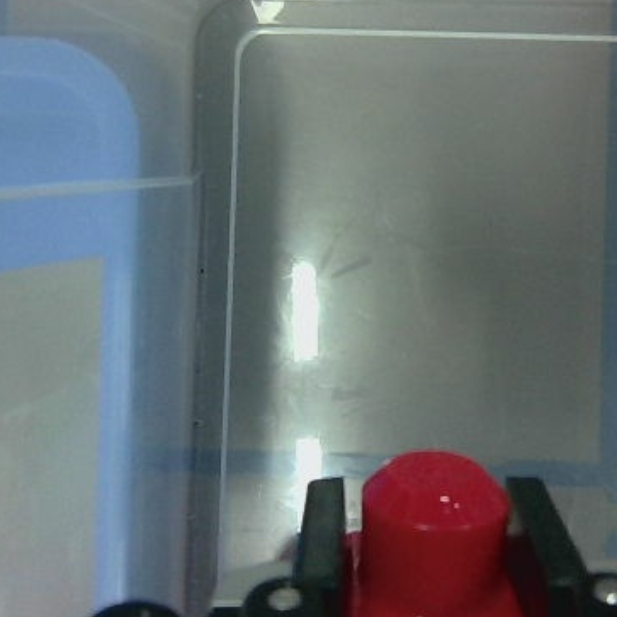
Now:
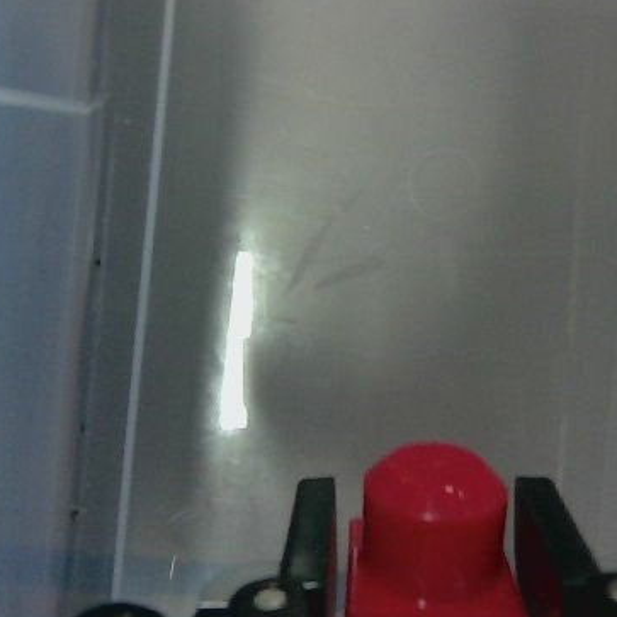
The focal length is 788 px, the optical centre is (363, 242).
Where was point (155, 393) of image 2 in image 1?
[240, 348]
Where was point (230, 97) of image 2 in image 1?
[274, 167]
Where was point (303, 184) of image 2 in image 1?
[321, 216]
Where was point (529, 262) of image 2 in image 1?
[463, 255]
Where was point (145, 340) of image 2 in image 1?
[232, 316]
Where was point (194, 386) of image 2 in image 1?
[263, 342]
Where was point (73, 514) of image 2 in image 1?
[196, 424]
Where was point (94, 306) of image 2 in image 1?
[201, 297]
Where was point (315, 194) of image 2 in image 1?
[328, 221]
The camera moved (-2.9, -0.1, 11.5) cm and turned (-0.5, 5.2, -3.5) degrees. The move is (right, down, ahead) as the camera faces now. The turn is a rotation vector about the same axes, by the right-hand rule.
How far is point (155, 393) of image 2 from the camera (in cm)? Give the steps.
In image 1: (240, 348)
Lens distortion: small
Corrected for the turn = (240, 348) rotated by (0.5, -5.2, 3.5) degrees = (159, 333)
Parallax in y = 333 − 393 = -60 px
Pixels from centre = 333 − 242 = 91 px
Depth = (focal length × move down − pixels from centre × move ahead) ÷ parallax = (788 × (-0.1) − 91 × 11.5) ÷ (-60) = (-78.8 − 1046.5) ÷ (-60) = -1125.3 ÷ (-60) = 18.8 cm
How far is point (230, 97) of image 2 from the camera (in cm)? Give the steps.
In image 1: (274, 167)
Lens distortion: small
Corrected for the turn = (274, 167) rotated by (0.5, -5.2, 3.5) degrees = (206, 151)
Parallax in y = 151 − 97 = 54 px
Pixels from centre = 151 − 242 = -91 px
Depth = (focal length × move down − pixels from centre × move ahead) ÷ parallax = (788 × (-0.1) − (-91) × 11.5) ÷ 54 = (-78.8 − (-1046.5)) ÷ 54 = 967.7 ÷ 54 = 17.9 cm
